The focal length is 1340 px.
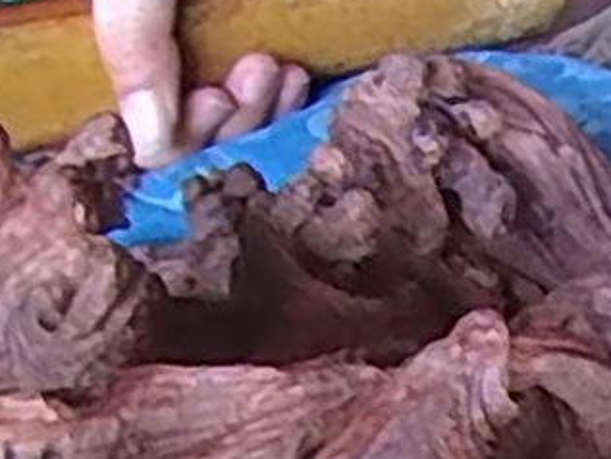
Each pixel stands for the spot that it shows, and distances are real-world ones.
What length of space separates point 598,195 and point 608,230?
0.033ft

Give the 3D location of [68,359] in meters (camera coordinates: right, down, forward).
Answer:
(-0.031, 0.017, 0.172)

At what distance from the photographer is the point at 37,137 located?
0.355m

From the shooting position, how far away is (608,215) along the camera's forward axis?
27.3cm

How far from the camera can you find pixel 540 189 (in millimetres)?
277

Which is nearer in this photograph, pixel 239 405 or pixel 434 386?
pixel 239 405

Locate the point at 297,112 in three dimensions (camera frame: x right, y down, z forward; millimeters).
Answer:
(-2, -33, 374)

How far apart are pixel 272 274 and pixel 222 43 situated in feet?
0.524

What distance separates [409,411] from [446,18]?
245mm

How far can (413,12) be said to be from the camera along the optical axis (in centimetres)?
39.7

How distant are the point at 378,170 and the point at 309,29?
0.461 ft

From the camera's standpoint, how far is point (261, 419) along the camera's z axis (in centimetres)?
15.5

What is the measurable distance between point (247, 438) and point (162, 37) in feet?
0.682

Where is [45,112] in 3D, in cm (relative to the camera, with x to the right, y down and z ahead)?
(-6.9, -3.1, 35.3)

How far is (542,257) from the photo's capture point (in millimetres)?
272

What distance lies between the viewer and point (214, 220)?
0.817ft

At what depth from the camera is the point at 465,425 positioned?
177mm

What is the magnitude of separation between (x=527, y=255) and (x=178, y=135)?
0.122 m

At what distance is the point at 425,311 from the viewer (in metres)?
0.237
